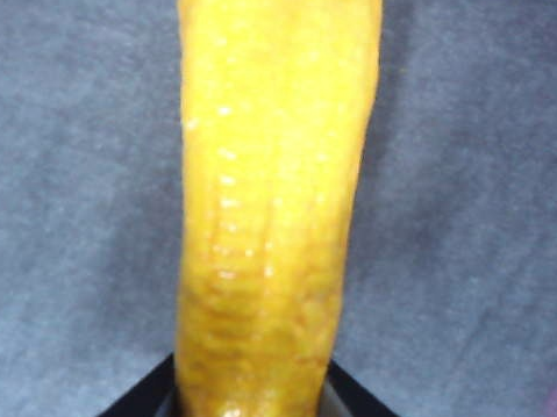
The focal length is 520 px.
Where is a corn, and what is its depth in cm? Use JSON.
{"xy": [269, 221], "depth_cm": 9.7}
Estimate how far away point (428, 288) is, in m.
0.138
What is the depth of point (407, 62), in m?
0.132
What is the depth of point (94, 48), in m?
0.134
